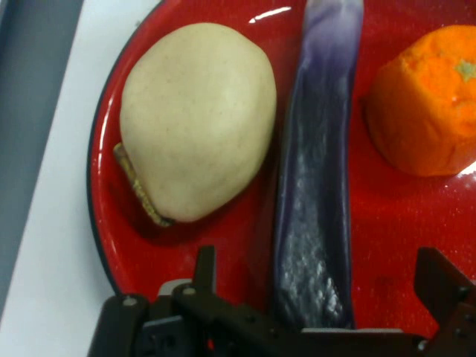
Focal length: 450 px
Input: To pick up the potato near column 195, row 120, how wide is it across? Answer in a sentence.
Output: It's about 7.3 cm across.
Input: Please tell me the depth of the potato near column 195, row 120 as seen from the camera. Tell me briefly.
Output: 19.4 cm or so.
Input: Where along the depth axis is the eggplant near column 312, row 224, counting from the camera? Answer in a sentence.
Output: The depth is 19.9 cm.
